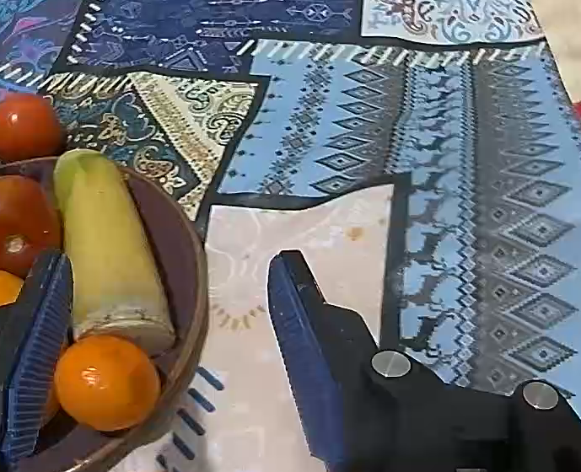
Guess how far pixel (23, 240) is from the lens. (in cm)
18.9 centimetres.
Guess how far pixel (231, 53) is from the lens. (in cm)
32.0 centimetres.
Guess how far pixel (81, 271) is from the lens. (in cm)
19.3 centimetres.
Guess how far pixel (497, 415) is from the lens. (in cm)
7.9 centimetres.
Guess how far pixel (363, 287) is from the lens. (in cm)
19.5 centimetres.
Guess how far pixel (171, 21) is from the lens. (in cm)
34.0 centimetres.
So how far away from us is pixel (335, 430) in this picture (cm)?
7.8 centimetres.
